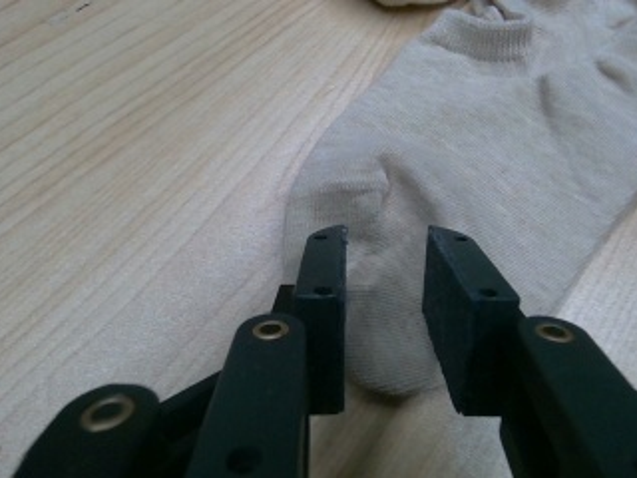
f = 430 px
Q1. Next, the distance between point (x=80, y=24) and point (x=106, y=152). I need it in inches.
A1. Roughly 2.3in in a straight line.

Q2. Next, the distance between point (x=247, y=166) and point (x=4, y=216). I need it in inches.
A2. Roughly 2.7in in a straight line.

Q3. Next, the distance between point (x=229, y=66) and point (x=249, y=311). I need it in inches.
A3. Roughly 3.4in in a straight line.

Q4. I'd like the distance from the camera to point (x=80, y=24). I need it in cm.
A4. Close to 15.8cm.

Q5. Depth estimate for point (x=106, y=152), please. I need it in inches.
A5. Roughly 5.3in from the viewpoint.

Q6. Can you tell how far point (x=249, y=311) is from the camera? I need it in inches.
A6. Its depth is about 4.5in.

